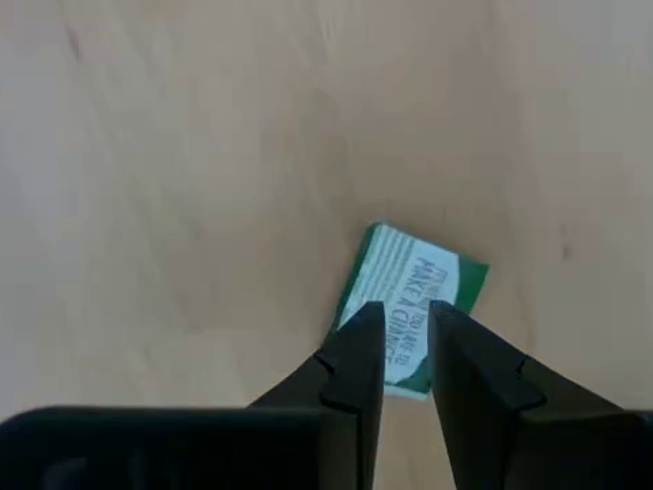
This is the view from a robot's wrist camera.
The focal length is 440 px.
From the camera, how far is the green-and-white packet @ (x=406, y=302) (metres)? -> 0.12 metres
